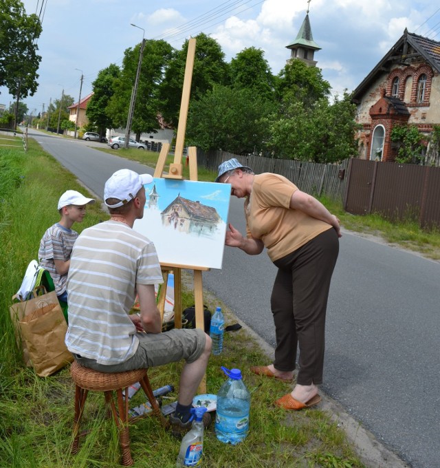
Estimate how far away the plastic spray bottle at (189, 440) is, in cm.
280.1
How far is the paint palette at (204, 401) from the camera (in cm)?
337.7
